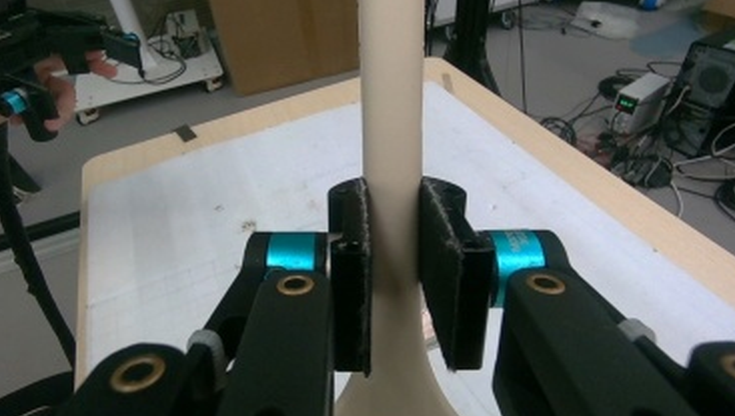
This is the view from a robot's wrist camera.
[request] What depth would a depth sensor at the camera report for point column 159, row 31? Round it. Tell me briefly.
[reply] 2.2 m from the camera.
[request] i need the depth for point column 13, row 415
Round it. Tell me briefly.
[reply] 0.6 m.
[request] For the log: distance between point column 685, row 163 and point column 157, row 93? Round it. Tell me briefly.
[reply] Estimated: 2.2 m.
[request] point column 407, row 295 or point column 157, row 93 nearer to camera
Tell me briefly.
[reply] Point column 407, row 295, it seems.
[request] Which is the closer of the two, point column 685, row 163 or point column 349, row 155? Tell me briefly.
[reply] Point column 349, row 155 sits closer.
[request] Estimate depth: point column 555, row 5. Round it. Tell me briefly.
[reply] 2.6 m, roughly.
